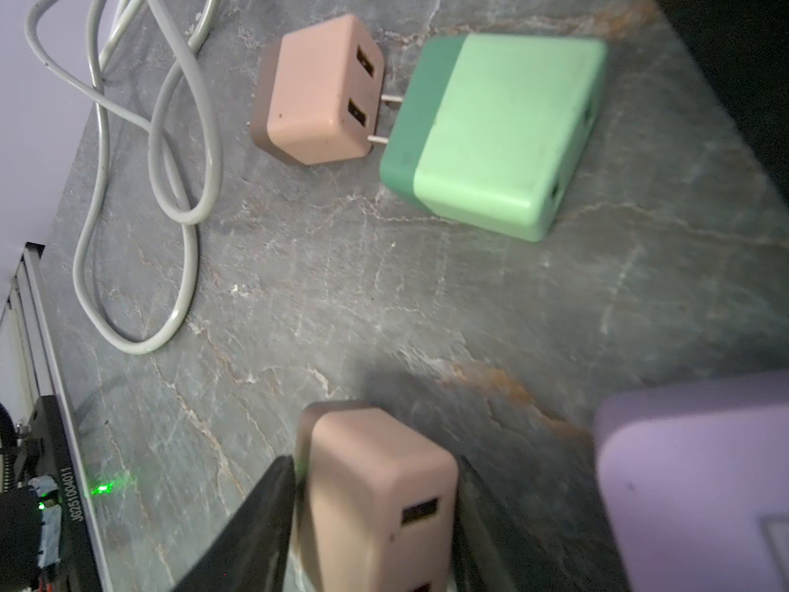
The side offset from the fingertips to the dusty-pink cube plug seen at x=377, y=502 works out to 0.3 cm right.
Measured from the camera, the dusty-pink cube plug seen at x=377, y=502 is 6.9 cm away.
